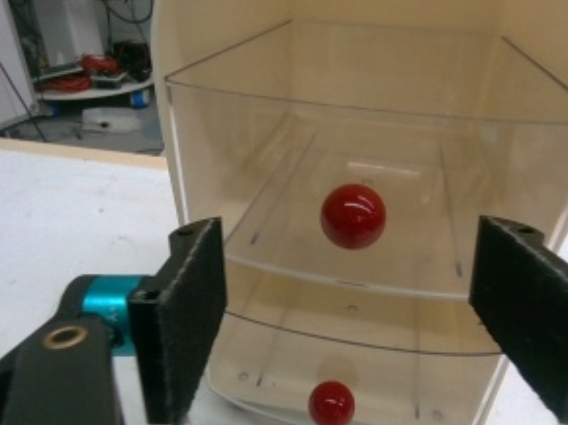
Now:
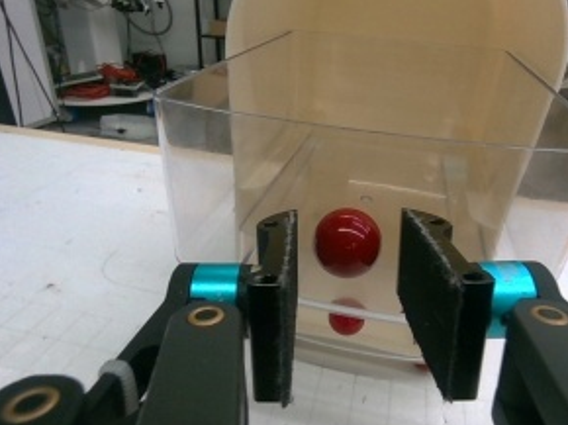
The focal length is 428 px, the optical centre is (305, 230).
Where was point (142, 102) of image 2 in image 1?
[124, 94]
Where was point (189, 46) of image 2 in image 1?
hidden
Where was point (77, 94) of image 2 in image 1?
[57, 88]
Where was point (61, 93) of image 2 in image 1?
[40, 86]
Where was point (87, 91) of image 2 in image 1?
[67, 83]
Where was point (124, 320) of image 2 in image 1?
hidden
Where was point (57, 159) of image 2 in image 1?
[10, 175]
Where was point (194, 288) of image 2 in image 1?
on the gripper
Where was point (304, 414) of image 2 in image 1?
out of view
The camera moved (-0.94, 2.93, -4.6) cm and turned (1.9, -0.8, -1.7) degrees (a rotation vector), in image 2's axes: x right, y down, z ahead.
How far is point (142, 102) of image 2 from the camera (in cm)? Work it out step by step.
Same point in image 1: (124, 94)
Lens distortion: small
With the camera's turn undone = (124, 94) rotated by (-1.9, 0.8, 1.7) degrees = (137, 105)
Disparity in x = 137 - 142 = -5 px, too small to triangulate
Estimated depth: about 259.1 cm
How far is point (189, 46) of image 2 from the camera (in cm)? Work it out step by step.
Same point in image 1: hidden, so can't triangulate
Estimated depth: about 287.9 cm
